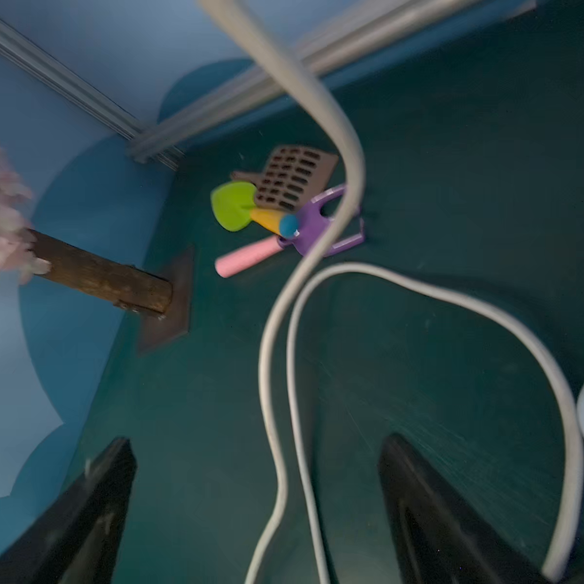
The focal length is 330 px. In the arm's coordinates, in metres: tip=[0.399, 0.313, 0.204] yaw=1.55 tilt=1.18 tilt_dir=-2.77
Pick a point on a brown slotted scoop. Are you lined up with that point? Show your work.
Brown slotted scoop: pixel (293, 179)
Going straight down, the gripper lands at: (452, 481)
Gap right in the image ≈ -0.085 m
Gap up in the image ≈ 0.299 m
Image right, in the arm's axes = (cos(yaw), sin(yaw)) = (cos(1.55), sin(1.55)) = (0.021, 1.000)
Image up, in the arm's axes = (-sin(yaw), cos(yaw)) = (-1.000, 0.021)
Move = gap right · image right + gap up · image up = -0.085 · (0.021, 1.000) + 0.299 · (-1.000, 0.021) = (-0.301, -0.079) m
New position = tip + move = (0.399, 0.313) + (-0.301, -0.079) = (0.098, 0.234) m
Length of the move = √((-0.301)² + (-0.079)²) = 0.311 m
Lined up (within 0.02 m)? 0.311 ≥ 0.02, so no
